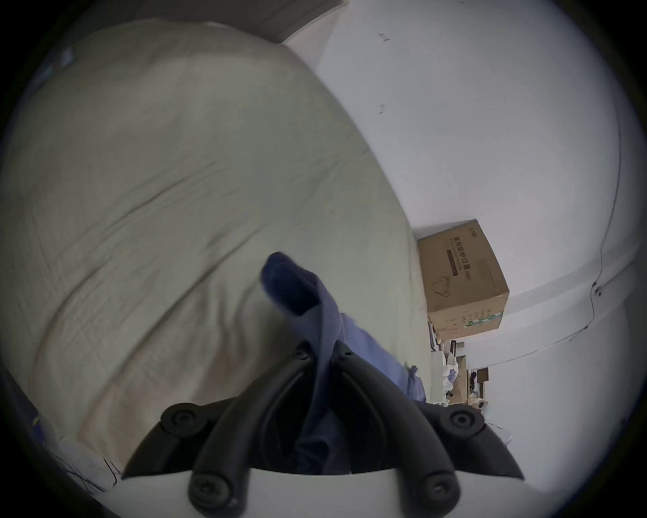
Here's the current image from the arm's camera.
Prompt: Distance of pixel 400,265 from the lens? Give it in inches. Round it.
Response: 24 inches

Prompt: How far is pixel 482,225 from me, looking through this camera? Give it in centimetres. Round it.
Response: 108 centimetres

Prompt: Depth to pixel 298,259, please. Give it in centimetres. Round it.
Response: 22 centimetres

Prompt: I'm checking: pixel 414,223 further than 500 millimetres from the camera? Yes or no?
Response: yes

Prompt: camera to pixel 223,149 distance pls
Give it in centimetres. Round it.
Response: 16 centimetres

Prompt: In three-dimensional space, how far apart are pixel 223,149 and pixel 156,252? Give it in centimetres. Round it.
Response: 13 centimetres

